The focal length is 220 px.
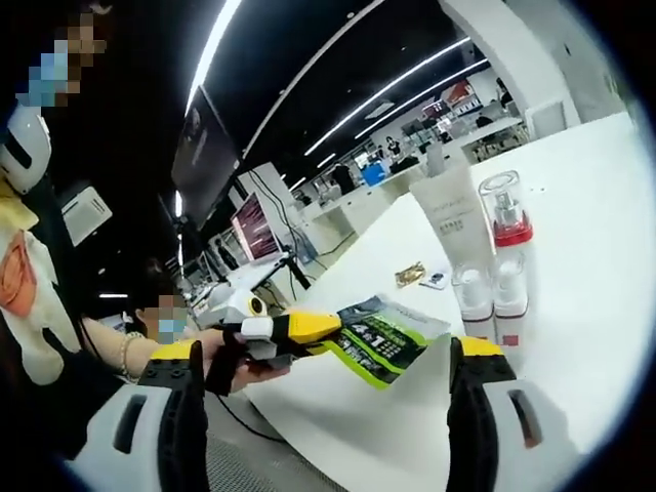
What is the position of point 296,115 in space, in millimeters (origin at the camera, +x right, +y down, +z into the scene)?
(-560, -2559, 3643)

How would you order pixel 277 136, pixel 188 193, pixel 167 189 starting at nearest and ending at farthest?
pixel 188 193
pixel 167 189
pixel 277 136

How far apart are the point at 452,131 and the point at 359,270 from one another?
348.4 centimetres

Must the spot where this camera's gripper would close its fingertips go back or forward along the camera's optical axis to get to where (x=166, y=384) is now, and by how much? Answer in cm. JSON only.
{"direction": "back", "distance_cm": 7.3}

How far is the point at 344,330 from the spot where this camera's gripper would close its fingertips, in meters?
0.065

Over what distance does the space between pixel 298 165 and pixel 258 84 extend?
10.809ft

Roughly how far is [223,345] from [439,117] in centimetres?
556.2

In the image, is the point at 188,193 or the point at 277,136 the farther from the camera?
the point at 277,136

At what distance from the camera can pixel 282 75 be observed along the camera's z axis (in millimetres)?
2254

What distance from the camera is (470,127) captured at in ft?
7.811

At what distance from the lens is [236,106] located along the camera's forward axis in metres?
2.452

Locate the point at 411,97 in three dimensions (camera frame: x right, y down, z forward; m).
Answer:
(2.278, -3.941, 4.412)

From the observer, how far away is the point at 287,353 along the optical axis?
0.206 m

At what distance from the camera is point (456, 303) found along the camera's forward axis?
0.875 feet

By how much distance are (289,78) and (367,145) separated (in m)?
3.547

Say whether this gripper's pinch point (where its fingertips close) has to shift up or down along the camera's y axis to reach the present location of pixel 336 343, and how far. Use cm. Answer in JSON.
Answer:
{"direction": "down", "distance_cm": 3.0}

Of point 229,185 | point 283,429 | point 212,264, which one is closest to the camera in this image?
point 283,429

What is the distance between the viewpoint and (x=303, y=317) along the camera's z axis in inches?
7.80

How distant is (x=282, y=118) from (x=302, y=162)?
78.55 inches

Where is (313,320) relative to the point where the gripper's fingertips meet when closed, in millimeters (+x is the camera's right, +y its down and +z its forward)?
(-23, 14, 67)

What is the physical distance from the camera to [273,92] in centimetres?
256.8

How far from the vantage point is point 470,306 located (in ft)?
0.444

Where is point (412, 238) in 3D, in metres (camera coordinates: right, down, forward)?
(0.247, -0.024, 0.580)

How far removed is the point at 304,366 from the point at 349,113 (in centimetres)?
526.4

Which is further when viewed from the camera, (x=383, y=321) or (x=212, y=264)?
(x=212, y=264)

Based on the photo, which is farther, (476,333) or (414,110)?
(414,110)

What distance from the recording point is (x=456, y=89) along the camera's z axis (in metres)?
3.720
